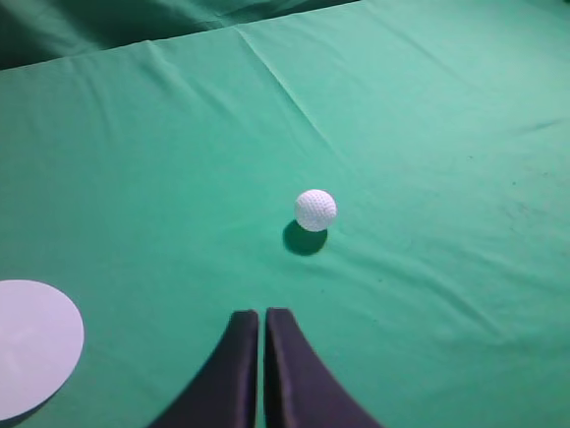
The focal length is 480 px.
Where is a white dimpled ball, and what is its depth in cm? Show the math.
Location: (315, 206)
Edges: (295, 211), (336, 211)
Span in the image = 336 − 295 = 41 px
Real span ≈ 3.8 cm
Depth = focal length × real span / span in the image = 480 × 3.8 / 41 = 44.5 cm
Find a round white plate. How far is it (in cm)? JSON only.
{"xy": [12, 334], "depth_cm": 38.1}
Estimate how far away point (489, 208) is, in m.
0.490
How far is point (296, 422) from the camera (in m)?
0.072
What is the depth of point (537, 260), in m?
0.448
